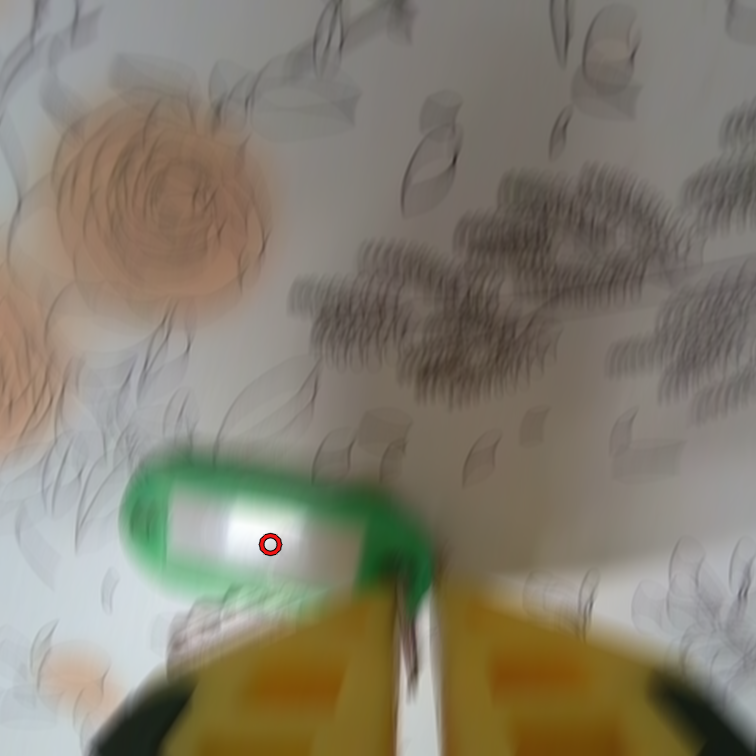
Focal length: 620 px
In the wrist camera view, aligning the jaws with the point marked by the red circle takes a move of 23 mm to the left and 8 mm up.
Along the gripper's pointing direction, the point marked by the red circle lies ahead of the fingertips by 6 mm.
